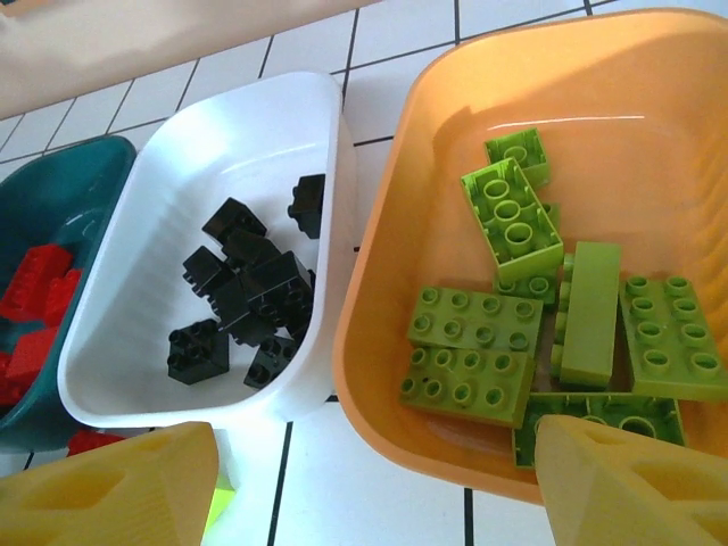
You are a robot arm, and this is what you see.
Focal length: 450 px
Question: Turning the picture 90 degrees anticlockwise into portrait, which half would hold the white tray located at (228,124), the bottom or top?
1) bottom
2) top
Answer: 1

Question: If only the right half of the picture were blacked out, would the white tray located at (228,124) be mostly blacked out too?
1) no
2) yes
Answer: 1

